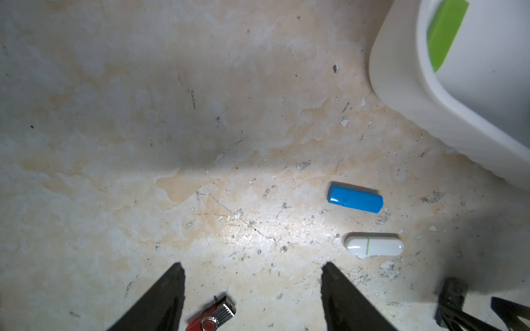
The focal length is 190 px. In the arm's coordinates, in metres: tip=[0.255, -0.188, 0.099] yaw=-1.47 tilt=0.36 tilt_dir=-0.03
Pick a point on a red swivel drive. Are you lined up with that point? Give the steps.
Red swivel drive: pixel (213, 316)
Where the gripper would land: (256, 209)
Gap right in the image ≈ -0.044 m
Gap up in the image ≈ -0.102 m
Image right, in the arm's axes = (cos(yaw), sin(yaw)) = (cos(-1.47), sin(-1.47)) = (0.101, -0.995)
Image up, in the arm's axes = (-sin(yaw), cos(yaw)) = (0.995, 0.101)
Move = gap right × image right + gap up × image up = -0.044 × (0.101, -0.995) + (-0.102) × (0.995, 0.101) = (-0.106, 0.033) m
Target = tip + move = (0.255, -0.188) + (-0.106, 0.033) = (0.149, -0.155) m
Distance to move = √((-0.106)² + 0.033²) = 0.111 m
Lined up (within 0.02 m)? 0.111 ≥ 0.02, so no
